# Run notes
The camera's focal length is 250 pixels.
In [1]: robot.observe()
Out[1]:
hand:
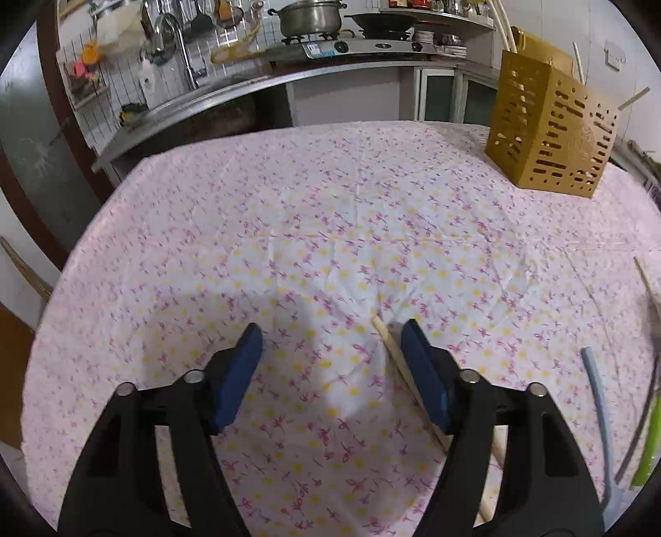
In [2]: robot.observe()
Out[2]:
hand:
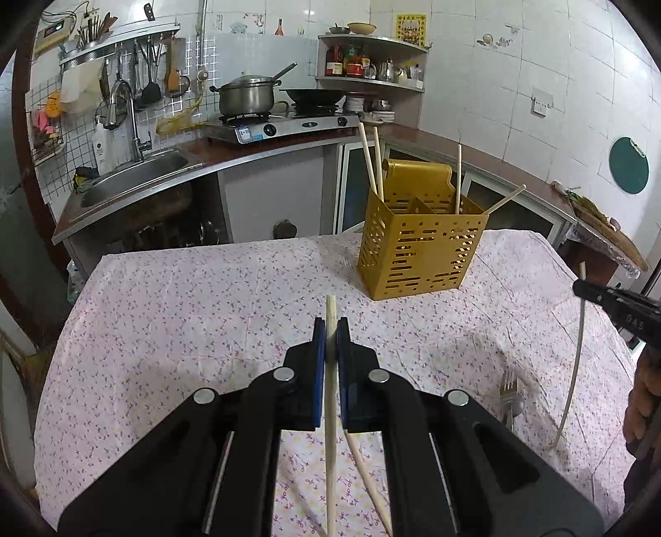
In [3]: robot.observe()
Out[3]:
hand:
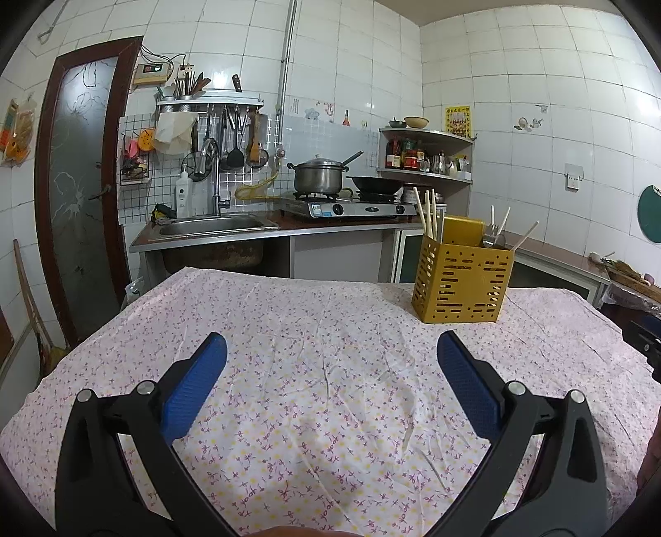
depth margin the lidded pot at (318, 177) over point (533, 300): 72.8cm.
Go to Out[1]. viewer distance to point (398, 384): 10.3cm.
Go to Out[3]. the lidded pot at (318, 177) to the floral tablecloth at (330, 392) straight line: 108.0cm.
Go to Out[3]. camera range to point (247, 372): 24.7cm.
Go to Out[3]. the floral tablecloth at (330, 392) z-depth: 23.4cm.
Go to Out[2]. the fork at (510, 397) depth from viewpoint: 21.7cm.
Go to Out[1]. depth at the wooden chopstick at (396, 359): 11.0cm.
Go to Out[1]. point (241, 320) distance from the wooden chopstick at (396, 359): 8.2cm.
